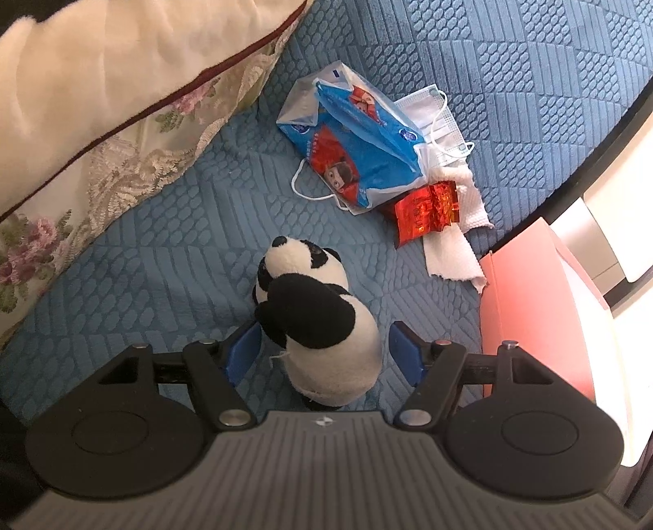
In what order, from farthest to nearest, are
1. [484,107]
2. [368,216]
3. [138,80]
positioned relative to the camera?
1. [368,216]
2. [484,107]
3. [138,80]

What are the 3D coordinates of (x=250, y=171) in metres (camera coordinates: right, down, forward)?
(-0.076, -0.087, 0.299)

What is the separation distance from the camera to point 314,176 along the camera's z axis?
1.041 feet

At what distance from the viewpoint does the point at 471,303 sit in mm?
357

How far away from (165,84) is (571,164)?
0.389 m

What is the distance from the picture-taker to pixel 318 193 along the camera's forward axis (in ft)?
1.042

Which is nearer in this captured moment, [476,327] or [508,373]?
[508,373]

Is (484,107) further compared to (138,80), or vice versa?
(484,107)

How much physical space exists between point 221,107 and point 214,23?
0.080 metres

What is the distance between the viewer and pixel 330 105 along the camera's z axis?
0.270 m

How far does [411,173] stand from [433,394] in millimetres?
255

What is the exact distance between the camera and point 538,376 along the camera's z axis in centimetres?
7.2

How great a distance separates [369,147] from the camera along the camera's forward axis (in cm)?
28.8

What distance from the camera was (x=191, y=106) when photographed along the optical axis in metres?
0.192

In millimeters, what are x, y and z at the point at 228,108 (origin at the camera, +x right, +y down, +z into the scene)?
(-84, -130, 238)

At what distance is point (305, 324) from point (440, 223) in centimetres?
24.9

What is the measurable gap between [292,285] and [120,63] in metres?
0.143

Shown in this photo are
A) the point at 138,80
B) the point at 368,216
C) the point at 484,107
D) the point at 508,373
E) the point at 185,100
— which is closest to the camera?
the point at 508,373

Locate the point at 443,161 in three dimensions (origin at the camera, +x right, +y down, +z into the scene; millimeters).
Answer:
(124, -104, 303)

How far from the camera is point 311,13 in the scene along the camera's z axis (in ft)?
0.754

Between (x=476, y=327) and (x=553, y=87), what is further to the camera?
(x=476, y=327)

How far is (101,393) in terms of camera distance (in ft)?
0.190

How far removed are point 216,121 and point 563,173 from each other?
36.0 cm
